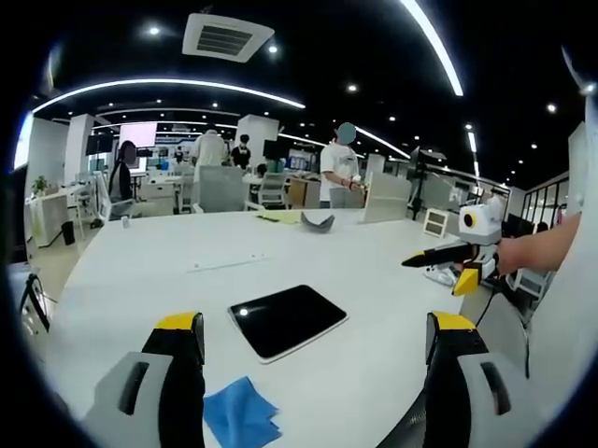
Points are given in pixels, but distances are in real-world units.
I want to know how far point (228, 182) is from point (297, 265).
around 1.38 m
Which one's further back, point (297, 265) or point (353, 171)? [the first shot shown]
point (353, 171)
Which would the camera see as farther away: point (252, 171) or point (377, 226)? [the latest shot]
point (252, 171)
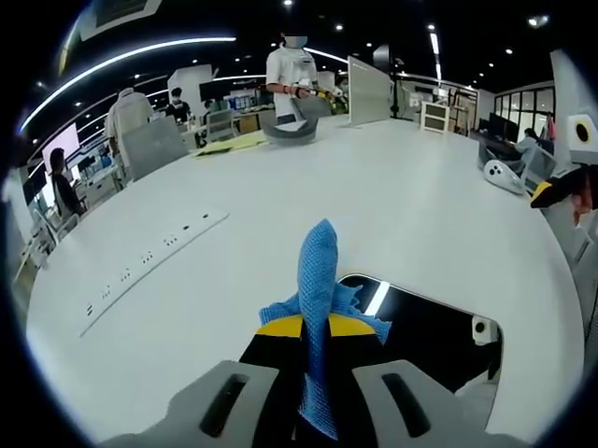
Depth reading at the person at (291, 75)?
around 1.08 m
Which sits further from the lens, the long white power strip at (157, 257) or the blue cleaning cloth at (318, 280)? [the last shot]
the long white power strip
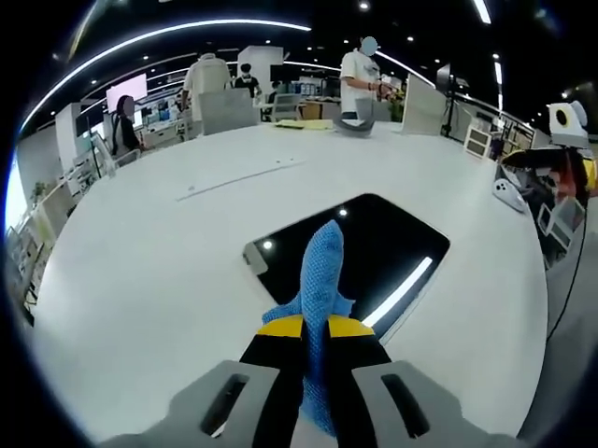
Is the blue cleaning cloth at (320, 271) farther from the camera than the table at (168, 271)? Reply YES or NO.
NO
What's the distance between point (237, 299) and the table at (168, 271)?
around 0.10 m
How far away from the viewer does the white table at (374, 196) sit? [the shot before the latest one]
around 0.27 m
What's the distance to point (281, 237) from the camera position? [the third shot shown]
around 0.22 m
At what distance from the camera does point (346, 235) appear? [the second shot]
around 0.21 m
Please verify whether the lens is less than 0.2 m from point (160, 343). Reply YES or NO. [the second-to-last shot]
YES
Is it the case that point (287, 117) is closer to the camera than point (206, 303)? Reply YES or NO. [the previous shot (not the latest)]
NO
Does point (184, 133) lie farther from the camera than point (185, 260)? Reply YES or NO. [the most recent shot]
YES
